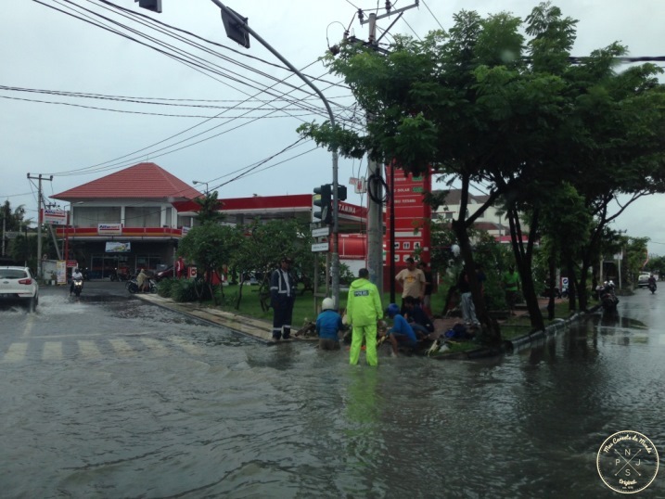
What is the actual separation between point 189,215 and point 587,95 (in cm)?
3478

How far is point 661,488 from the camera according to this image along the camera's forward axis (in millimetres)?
4871

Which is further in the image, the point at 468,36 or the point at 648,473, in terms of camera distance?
the point at 468,36

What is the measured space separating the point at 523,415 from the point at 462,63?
668 cm

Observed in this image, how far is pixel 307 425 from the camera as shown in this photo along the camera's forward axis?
675 cm

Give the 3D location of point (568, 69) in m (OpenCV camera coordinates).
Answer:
(4.21, -3.22, 11.55)

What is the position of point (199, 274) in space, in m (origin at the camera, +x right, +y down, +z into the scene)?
(-5.36, 0.99, 26.12)

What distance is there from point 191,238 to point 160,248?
34.7 meters

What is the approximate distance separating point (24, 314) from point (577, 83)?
17.6m

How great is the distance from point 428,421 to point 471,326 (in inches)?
291

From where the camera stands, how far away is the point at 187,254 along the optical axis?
2388cm

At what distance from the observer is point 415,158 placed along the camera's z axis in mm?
11039

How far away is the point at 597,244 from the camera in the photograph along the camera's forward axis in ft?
99.3

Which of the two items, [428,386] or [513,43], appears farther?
[513,43]

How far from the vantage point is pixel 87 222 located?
57.3 m

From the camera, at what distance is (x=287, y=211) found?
3612cm

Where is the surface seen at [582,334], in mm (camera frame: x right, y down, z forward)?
(6587, 2232, 17000)

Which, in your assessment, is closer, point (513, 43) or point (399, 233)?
point (513, 43)

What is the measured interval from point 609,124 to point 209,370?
8346 mm

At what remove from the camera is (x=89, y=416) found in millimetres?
7148

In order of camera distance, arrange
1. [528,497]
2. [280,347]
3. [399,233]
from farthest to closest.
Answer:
[399,233] → [280,347] → [528,497]

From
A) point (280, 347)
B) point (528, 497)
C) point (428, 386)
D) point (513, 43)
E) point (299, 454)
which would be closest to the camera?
point (528, 497)

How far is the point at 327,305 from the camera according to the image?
13.1 metres
